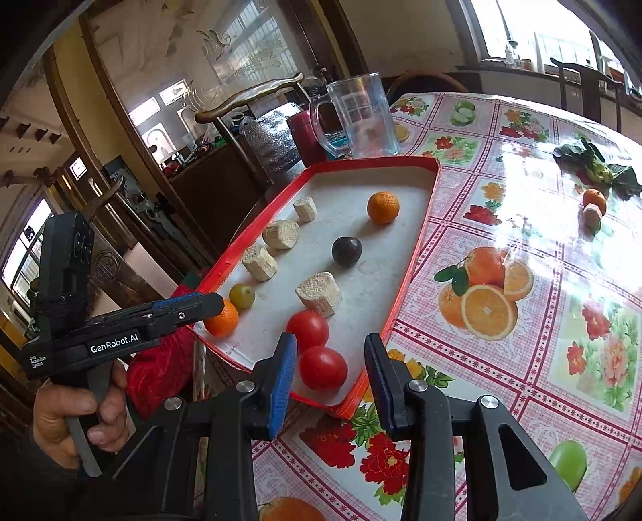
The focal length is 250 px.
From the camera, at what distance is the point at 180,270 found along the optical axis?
0.744 metres

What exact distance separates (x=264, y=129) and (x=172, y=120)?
13.716 feet

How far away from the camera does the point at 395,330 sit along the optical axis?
17.3 cm

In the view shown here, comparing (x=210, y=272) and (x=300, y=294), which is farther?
(x=210, y=272)

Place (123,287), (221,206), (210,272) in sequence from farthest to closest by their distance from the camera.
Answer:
(221,206), (123,287), (210,272)

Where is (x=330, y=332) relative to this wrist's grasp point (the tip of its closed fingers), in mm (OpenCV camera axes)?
(1, 8, 60)

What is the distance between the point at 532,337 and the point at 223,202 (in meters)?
1.282

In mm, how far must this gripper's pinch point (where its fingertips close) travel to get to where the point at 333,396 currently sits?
51

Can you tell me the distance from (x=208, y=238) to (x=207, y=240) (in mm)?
11

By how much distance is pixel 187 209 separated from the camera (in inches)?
41.33

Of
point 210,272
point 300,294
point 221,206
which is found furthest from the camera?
point 221,206

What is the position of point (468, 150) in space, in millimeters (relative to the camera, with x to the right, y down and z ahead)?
(221, -196, 305)

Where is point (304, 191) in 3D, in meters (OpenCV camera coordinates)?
(-0.034, -0.127, 0.358)

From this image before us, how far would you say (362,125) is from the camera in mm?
307

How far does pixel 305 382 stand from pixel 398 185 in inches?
10.16

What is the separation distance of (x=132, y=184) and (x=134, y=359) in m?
0.822

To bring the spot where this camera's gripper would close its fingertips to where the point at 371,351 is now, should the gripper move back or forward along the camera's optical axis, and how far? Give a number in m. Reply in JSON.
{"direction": "back", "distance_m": 0.026}

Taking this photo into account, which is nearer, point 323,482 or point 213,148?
point 323,482

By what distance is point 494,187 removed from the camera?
0.236 m

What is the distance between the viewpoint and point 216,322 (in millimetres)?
204

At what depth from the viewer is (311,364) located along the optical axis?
0.142 meters

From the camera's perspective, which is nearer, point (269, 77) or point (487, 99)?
point (487, 99)

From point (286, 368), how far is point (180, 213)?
48.13 inches

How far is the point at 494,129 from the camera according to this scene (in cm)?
29.6

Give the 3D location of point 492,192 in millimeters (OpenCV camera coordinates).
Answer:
(194, -98, 231)

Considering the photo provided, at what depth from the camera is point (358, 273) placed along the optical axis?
221mm

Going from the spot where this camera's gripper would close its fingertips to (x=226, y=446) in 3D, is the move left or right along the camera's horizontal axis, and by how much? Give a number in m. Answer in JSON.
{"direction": "left", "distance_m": 0.028}
